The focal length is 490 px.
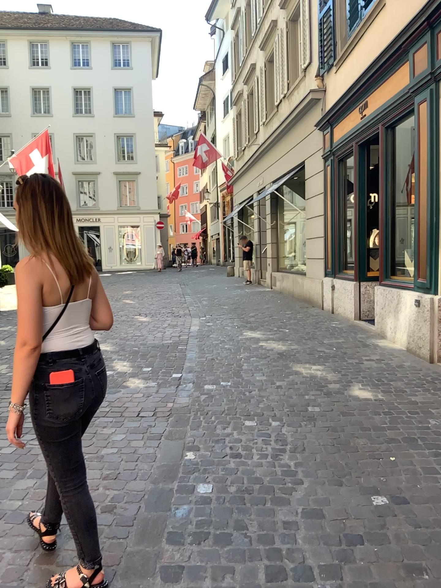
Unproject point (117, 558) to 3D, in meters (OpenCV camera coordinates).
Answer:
(-0.44, 1.12, 2.08)

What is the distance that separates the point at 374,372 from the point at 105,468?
283cm

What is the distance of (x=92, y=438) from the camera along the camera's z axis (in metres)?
3.33

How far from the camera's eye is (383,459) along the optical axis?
2898mm

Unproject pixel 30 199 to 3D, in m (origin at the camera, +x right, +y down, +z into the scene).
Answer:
(-0.66, -0.32, 1.68)

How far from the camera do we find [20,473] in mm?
2807

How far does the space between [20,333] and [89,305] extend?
0.95ft

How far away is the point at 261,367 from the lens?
498cm

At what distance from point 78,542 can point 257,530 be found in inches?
32.4

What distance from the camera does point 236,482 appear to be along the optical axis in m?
2.68

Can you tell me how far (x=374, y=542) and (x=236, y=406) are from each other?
185 cm

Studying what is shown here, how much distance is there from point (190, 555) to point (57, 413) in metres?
0.90

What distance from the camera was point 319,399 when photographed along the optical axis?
13.2 ft

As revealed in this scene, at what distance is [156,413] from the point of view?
3789mm

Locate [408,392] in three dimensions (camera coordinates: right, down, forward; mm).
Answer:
(1551, 832, 4062)

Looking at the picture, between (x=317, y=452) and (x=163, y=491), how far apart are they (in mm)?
1003

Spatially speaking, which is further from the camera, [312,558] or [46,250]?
[312,558]

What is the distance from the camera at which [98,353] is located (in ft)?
6.26

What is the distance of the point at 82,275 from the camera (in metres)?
1.80
